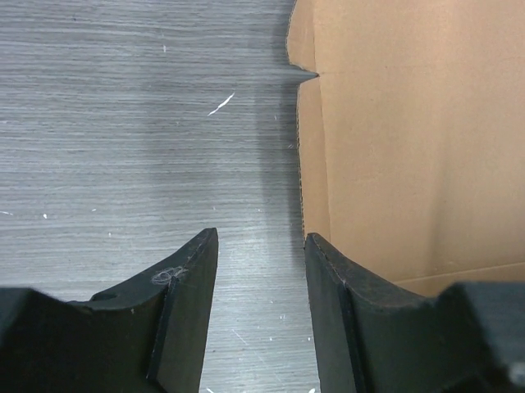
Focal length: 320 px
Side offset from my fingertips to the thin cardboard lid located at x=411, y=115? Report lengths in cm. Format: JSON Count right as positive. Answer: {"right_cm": 12.0}
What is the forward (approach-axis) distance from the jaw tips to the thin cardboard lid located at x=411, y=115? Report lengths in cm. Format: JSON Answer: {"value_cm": 13.3}
